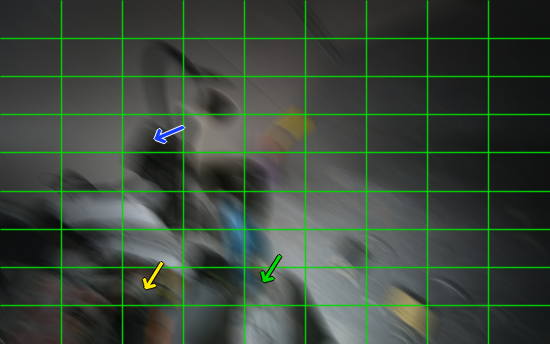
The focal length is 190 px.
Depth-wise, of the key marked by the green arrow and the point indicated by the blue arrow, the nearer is the key marked by the green arrow.
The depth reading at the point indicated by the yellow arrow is 46.9 in.
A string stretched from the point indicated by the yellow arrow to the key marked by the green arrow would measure 56.7 in.
